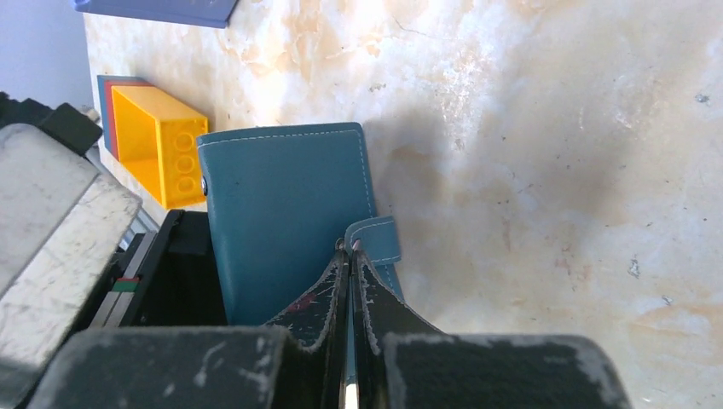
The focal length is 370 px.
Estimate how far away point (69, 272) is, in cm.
10.1
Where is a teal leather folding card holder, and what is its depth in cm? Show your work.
Location: (287, 179)
Edge pixels: (211, 233), (374, 202)
Apparent size = √((374 − 211)² + (233 − 202)²) = 166 px
True size ≈ 6.3 cm
Distance from the camera = focal length × true size ÷ apparent size = 370 × 6.3 ÷ 166 = 14.0 cm
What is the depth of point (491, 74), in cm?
12.6
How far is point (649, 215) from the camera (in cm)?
10.6
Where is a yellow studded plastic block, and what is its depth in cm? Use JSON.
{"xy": [159, 125], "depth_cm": 23.2}
